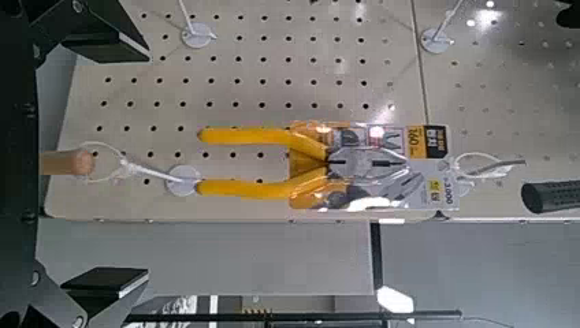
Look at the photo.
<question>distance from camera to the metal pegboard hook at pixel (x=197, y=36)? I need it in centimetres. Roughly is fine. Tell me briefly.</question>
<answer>Roughly 34 cm from the viewpoint.</answer>
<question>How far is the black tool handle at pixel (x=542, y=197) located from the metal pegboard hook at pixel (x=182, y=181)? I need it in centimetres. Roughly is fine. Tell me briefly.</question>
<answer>roughly 32 cm</answer>
